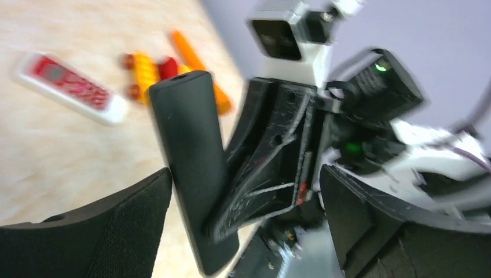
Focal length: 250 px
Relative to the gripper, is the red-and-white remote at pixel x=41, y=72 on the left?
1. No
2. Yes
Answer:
2
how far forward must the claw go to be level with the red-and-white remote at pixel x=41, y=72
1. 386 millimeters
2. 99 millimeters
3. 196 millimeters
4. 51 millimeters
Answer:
3
